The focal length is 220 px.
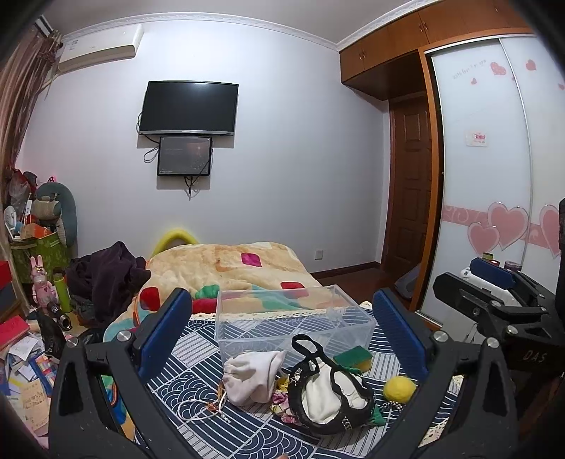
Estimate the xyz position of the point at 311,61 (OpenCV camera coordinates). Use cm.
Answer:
(27.8, -163.1, 164.9)

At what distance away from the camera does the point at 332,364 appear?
255 mm

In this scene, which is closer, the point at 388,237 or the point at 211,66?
the point at 211,66

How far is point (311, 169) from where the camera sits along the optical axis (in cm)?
186.4

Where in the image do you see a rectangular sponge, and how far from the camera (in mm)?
(353, 357), 280 mm

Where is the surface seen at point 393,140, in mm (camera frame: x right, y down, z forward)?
(1237, -978, 2062)

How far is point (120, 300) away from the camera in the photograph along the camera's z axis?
0.566m

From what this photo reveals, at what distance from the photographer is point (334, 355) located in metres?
0.311

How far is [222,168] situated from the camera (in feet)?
5.112

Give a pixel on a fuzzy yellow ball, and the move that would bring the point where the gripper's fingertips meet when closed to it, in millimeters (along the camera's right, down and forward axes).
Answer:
(400, 389), offset (156, 179, 66)

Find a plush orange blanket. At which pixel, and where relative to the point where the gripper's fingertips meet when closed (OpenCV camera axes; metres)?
(230, 272), offset (-0.200, 0.132, 0.662)

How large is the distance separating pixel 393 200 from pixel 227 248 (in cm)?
193.7

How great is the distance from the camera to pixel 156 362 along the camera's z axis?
0.066 meters

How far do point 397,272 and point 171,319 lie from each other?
247.0 centimetres

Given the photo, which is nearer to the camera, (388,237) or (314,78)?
(314,78)

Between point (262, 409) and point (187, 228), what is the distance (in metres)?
1.512

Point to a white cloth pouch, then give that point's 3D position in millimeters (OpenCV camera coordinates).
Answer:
(253, 376), at (-36, 176, 212)

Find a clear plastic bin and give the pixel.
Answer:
(293, 327)

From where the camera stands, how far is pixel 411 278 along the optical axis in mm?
1616

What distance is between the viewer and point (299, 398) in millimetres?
193

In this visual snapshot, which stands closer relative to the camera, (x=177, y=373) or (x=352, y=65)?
(x=177, y=373)

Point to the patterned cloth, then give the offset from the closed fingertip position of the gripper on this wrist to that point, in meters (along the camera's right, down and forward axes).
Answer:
(198,374), offset (-0.127, 0.186, 0.123)

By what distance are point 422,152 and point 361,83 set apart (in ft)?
3.030
